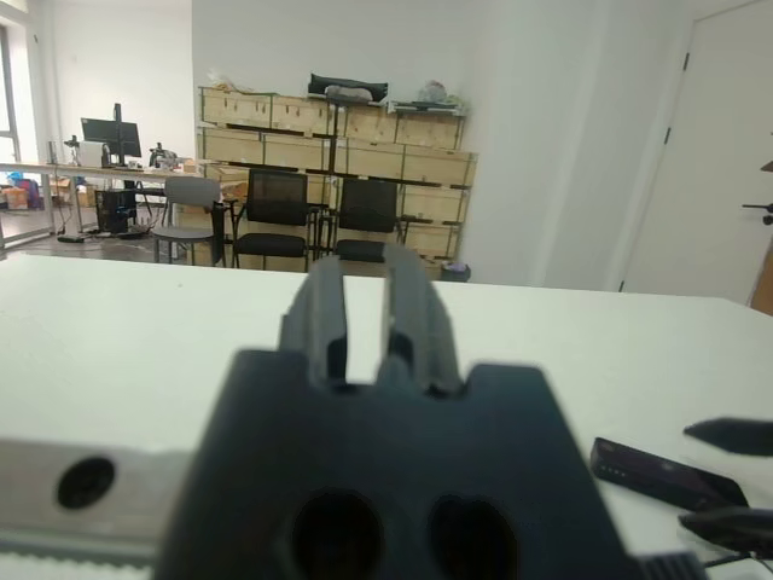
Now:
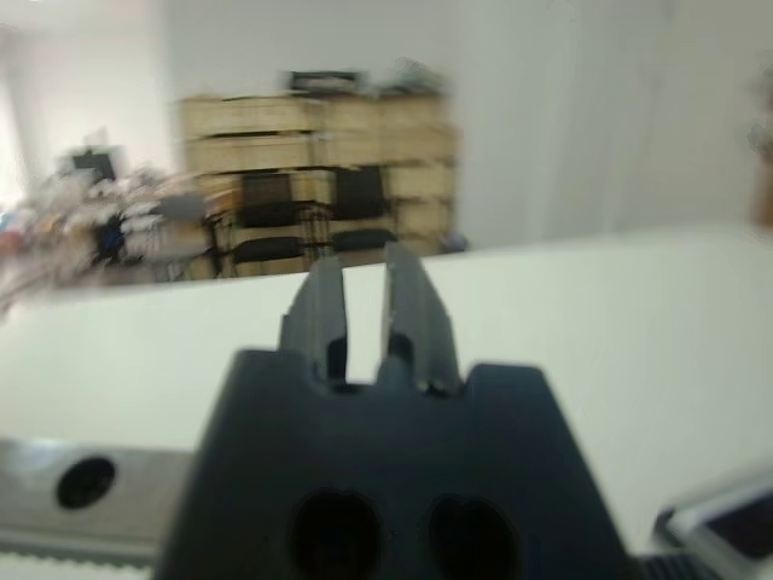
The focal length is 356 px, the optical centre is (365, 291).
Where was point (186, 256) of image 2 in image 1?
[192, 238]
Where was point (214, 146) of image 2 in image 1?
[229, 137]
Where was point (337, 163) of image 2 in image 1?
[349, 171]
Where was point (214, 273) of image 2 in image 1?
[215, 260]
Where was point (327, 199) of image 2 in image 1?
[336, 205]
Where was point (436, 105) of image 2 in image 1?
[452, 128]
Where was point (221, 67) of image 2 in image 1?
[250, 61]
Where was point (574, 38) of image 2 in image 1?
[598, 81]
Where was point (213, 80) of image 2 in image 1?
[240, 73]
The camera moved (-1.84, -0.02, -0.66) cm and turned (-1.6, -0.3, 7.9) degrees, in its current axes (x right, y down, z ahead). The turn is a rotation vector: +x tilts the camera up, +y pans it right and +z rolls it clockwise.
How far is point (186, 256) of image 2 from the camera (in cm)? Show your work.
Same point in image 1: (192, 238)
Lens distortion: small
Without the rotation = (192, 238) rotated by (1.6, 0.3, -7.9) degrees = (187, 252)
Shift in y = 252 - 256 = -4 px, too small to triangulate
Depth by eye ~ 212.6 cm
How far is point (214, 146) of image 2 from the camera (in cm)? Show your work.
Same point in image 1: (229, 137)
Lens distortion: small
Without the rotation = (229, 137) rotated by (1.6, 0.3, -7.9) degrees = (209, 146)
Shift in x = 209 - 214 = -5 px, too small to triangulate
Depth by eye ~ 252.8 cm
